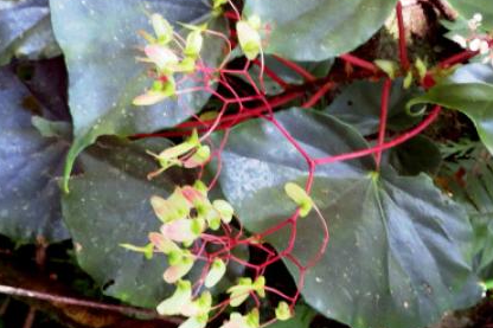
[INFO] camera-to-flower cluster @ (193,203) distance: 37.6 cm.
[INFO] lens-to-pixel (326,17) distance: 41.5 cm.
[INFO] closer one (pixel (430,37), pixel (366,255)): Pixel (366,255).
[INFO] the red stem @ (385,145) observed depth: 42.8 cm.
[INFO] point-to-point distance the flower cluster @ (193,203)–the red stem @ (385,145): 10.4 cm.
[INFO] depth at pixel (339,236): 43.5 cm.
